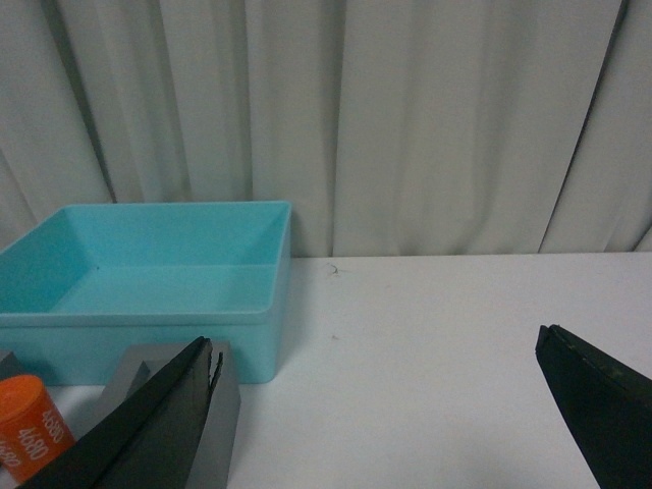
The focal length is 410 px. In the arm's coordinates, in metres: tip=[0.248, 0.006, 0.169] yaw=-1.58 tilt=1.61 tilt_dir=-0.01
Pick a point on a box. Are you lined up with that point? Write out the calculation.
Box: at (154, 336)
Going straight down, the gripper lands: below the picture
Offset right in the picture ≈ -0.171 m
Offset up in the picture ≈ 0.212 m
Picture right, in the arm's axes = (cos(yaw), sin(yaw)) = (cos(-1.58), sin(-1.58)) = (-0.009, -1.000)
Picture up, in the arm's axes = (-sin(yaw), cos(yaw)) = (1.000, -0.009)
Move = offset right × picture right + offset up × picture up = -0.171 × (-0.009, -1.000) + 0.212 × (1.000, -0.009) = (0.214, 0.169) m
Target = tip + move = (0.248, 0.006) + (0.214, 0.169) = (0.462, 0.175) m
Distance to move = √(0.214² + 0.169²) = 0.273 m
Lined up (within 0.02 m)? 0.273 ≥ 0.02, so no
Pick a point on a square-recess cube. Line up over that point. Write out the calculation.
Square-recess cube: at (226, 418)
Going straight down, the gripper lands: below the picture
Offset right in the picture ≈ -0.095 m
Offset up in the picture ≈ 0.153 m
Picture right, in the arm's axes = (cos(yaw), sin(yaw)) = (cos(-1.58), sin(-1.58)) = (-0.009, -1.000)
Picture up, in the arm's axes = (-sin(yaw), cos(yaw)) = (1.000, -0.009)
Move = offset right × picture right + offset up × picture up = -0.095 × (-0.009, -1.000) + 0.153 × (1.000, -0.009) = (0.154, 0.094) m
Target = tip + move = (0.248, 0.006) + (0.154, 0.094) = (0.402, 0.100) m
Distance to move = √(0.154² + 0.094²) = 0.180 m
Lined up before the move (within 0.02 m)? 0.180 ≥ 0.02, so no
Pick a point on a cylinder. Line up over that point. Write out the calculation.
Cylinder: at (25, 422)
Going straight down, the gripper lands: below the picture
Offset right in the picture ≈ -0.235 m
Offset up in the picture ≈ 0.125 m
Picture right, in the arm's axes = (cos(yaw), sin(yaw)) = (cos(-1.58), sin(-1.58)) = (-0.009, -1.000)
Picture up, in the arm's axes = (-sin(yaw), cos(yaw)) = (1.000, -0.009)
Move = offset right × picture right + offset up × picture up = -0.235 × (-0.009, -1.000) + 0.125 × (1.000, -0.009) = (0.127, 0.234) m
Target = tip + move = (0.248, 0.006) + (0.127, 0.234) = (0.375, 0.240) m
Distance to move = √(0.127² + 0.234²) = 0.266 m
Lined up before the move (within 0.02 m)? 0.266 ≥ 0.02, so no
